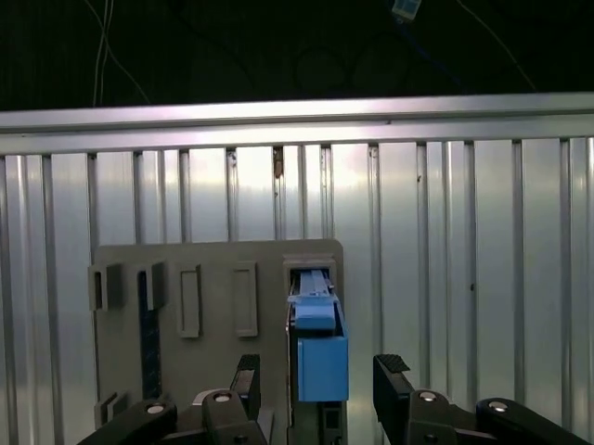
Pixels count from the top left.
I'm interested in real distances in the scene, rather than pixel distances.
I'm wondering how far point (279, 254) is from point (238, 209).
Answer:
Roughly 0.053 m in a straight line.
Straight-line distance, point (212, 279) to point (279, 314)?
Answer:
approx 0.063 m
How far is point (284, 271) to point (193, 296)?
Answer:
Somewhere around 0.081 m.
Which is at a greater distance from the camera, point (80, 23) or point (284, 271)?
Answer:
The more distant is point (80, 23).
